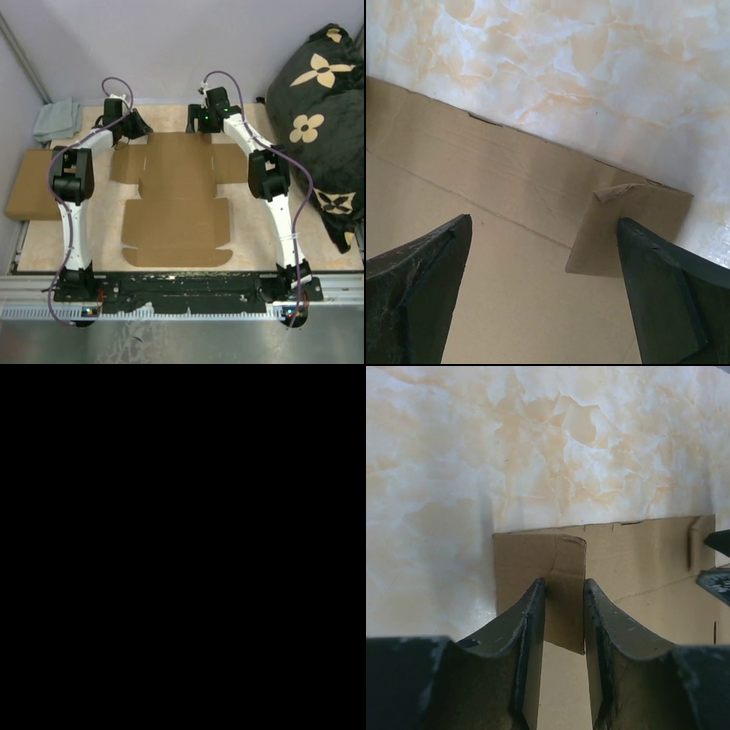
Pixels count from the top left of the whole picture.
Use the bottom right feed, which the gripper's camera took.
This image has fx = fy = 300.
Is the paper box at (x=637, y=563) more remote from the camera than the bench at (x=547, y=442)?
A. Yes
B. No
A
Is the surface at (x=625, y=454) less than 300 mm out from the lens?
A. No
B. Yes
B
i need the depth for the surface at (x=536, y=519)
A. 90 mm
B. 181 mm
B
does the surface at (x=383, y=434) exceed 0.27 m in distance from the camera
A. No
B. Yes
A
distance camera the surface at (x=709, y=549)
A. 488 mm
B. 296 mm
B
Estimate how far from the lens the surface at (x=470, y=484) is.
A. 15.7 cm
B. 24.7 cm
A
